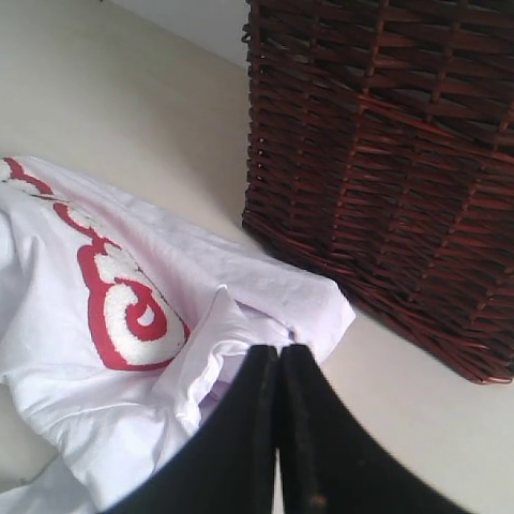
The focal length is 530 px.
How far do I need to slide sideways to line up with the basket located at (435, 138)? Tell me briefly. Should be 10.1 centimetres to the right.
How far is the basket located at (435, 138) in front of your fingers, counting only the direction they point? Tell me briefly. The basket located at (435, 138) is 22.4 centimetres ahead.
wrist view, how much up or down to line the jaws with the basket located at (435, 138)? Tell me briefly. 1.4 centimetres up in the tool frame.
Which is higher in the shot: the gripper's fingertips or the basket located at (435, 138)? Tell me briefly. In the shot, the basket located at (435, 138) appears higher than the gripper's fingertips.
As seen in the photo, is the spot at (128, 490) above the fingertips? No.
